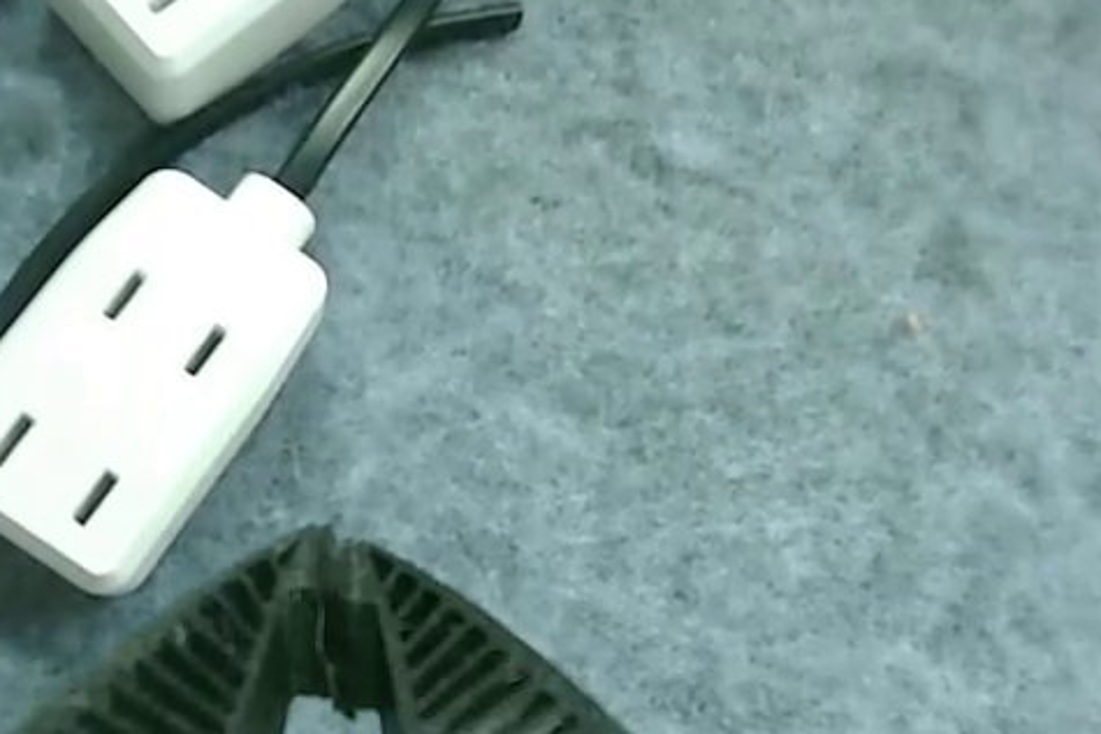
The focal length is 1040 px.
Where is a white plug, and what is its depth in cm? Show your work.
Position in the image: (130, 380)
Endpoints: (9, 540), (270, 180)
Span in the image = √((270 − 9)² + (540 − 180)²) = 445 px
Physical span ≈ 5.7 cm
Depth = focal length × physical span / span in the image = 1040 × 5.7 / 445 = 13.3 cm
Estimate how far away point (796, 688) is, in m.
0.152
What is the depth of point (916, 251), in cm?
17.1
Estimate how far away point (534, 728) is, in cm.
9.3
